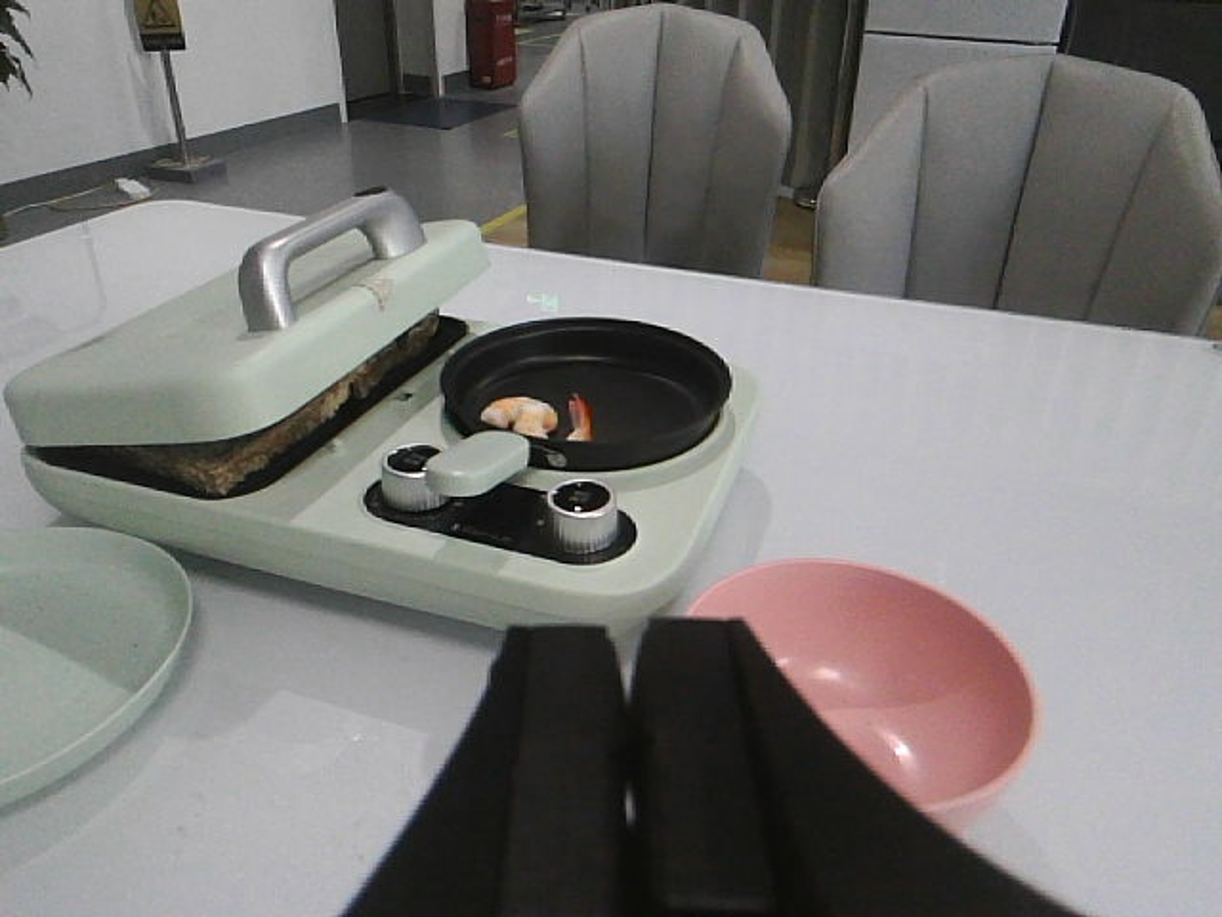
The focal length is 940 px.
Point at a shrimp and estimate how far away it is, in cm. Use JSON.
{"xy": [524, 415], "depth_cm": 48.9}
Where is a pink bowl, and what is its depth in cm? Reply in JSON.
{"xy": [923, 688], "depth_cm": 39.5}
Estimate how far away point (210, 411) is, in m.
0.415
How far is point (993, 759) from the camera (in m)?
0.343
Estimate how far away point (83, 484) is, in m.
0.466
